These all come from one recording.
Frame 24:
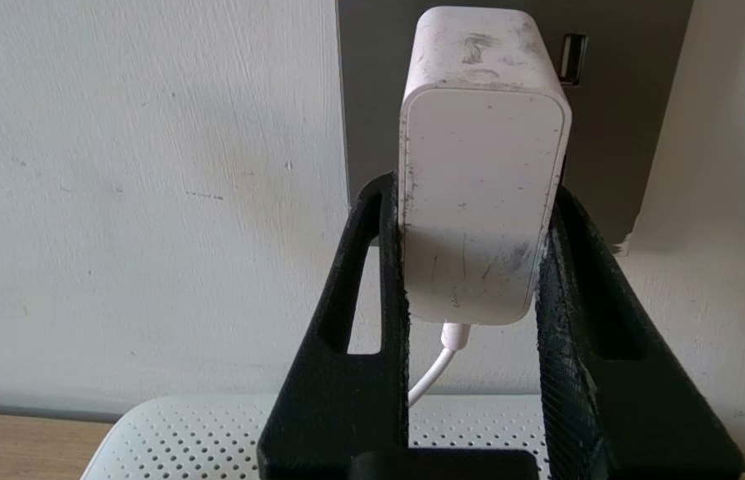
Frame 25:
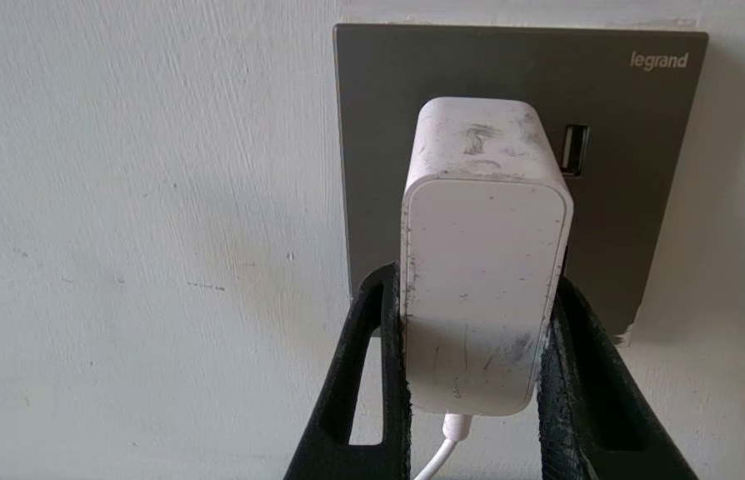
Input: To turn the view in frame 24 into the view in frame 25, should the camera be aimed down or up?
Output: Up.
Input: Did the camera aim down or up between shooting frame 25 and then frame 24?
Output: Down.
